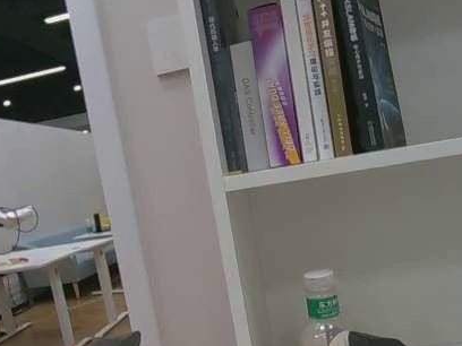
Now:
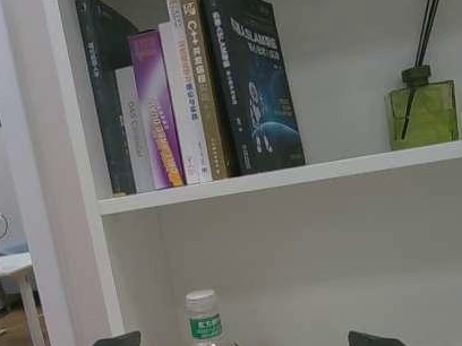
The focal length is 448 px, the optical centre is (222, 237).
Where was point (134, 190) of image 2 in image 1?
[247, 169]
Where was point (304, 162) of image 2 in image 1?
[404, 143]
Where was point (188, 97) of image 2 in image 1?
[312, 72]
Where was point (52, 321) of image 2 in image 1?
[134, 306]
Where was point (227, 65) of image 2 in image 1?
[354, 38]
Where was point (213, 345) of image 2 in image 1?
[331, 325]
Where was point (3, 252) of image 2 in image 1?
[27, 246]
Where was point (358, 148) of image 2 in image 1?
[459, 129]
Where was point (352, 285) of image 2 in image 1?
[448, 269]
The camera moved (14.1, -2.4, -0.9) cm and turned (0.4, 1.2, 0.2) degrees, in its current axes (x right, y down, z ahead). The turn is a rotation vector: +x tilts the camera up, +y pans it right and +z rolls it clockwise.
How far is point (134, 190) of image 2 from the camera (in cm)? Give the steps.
In image 1: (247, 169)
Lens distortion: small
Without the rotation = (247, 169) rotated by (-0.4, -1.2, -0.2) degrees = (237, 172)
Disparity in x = 237 - 134 = 103 px
Pixels from centre = 237 - 222 = 15 px
Depth = (focal length · move right - pixels from centre · move ahead) / disparity = (448 · 14.1 - 15 · (-0.9)) / 103 = (6316.8 - (-13.5)) / 103 = 6330.3 / 103 = 61.5 cm
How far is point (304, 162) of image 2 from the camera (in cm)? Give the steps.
In image 1: (404, 143)
Lens distortion: small
Without the rotation = (404, 143) rotated by (-0.4, -1.2, -0.2) degrees = (393, 146)
Disparity in x = 393 - 304 = 89 px
Pixels from centre = 393 - 222 = 171 px
Depth = (focal length · move right - pixels from centre · move ahead) / disparity = (448 · 14.1 - 171 · (-0.9)) / 89 = (6316.8 - (-153.9)) / 89 = 6470.7 / 89 = 72.7 cm
